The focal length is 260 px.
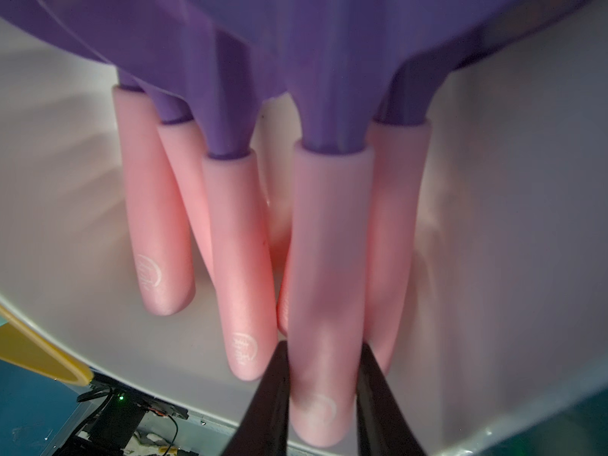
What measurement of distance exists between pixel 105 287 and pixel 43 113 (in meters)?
0.067

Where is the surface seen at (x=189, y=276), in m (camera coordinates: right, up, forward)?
(-0.049, -0.019, 0.112)

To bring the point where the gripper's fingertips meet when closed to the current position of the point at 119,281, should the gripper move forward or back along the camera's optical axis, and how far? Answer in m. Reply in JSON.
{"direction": "forward", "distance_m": 0.024}

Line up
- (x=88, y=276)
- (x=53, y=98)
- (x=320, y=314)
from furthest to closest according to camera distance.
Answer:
(x=88, y=276), (x=53, y=98), (x=320, y=314)

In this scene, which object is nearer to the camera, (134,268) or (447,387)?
(447,387)

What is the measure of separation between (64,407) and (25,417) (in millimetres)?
74

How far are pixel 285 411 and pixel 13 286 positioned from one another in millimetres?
103

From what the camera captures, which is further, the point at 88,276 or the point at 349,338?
the point at 88,276

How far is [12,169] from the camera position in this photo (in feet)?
0.275

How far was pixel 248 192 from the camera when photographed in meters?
0.071

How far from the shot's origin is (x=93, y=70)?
0.307 ft

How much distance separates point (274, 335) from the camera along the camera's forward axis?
0.099 m

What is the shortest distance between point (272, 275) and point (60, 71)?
0.316ft

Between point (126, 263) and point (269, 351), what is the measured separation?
79mm

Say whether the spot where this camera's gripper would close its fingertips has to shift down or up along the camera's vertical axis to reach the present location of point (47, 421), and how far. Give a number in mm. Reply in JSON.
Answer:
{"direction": "down", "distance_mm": 361}

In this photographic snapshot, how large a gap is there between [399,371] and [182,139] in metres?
0.110

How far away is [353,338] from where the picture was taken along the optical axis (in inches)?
2.75

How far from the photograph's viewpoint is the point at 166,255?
0.340ft

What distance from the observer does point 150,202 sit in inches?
3.70

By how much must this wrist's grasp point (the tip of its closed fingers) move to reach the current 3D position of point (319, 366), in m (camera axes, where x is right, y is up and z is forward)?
(0.000, 0.011, -0.025)

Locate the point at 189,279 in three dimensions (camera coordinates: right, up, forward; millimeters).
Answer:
(-50, -21, 114)

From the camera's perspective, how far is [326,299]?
0.211ft

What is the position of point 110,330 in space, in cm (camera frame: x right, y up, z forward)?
(-8.6, -4.2, 11.8)

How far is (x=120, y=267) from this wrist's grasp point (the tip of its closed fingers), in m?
0.096

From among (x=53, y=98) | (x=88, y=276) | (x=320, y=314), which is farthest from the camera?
(x=88, y=276)

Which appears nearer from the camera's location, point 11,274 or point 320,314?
point 320,314

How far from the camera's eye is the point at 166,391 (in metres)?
0.122
